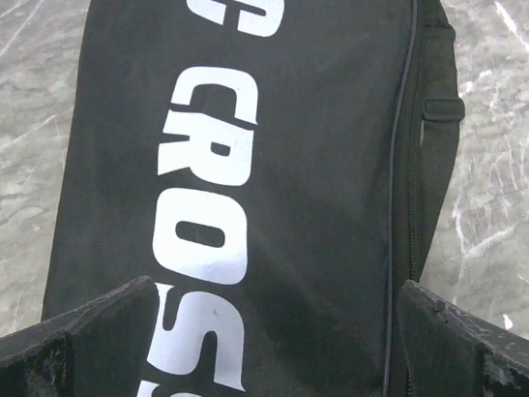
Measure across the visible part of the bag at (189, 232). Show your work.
Physical span: about 18.9 cm
Opposite edges: (55, 232), (431, 232)
Span in pixels = 431 - 55 = 376 px
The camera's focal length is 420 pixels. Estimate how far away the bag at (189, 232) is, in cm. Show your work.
Distance = focal length * physical span / span in pixels = 420 * 18.9 / 376 = 21.1 cm
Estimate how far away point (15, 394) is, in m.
0.07
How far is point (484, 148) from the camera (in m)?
0.23
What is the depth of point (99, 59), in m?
0.26
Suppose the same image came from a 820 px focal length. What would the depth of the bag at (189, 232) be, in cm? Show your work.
Distance = focal length * physical span / span in pixels = 820 * 18.9 / 376 = 41.2 cm
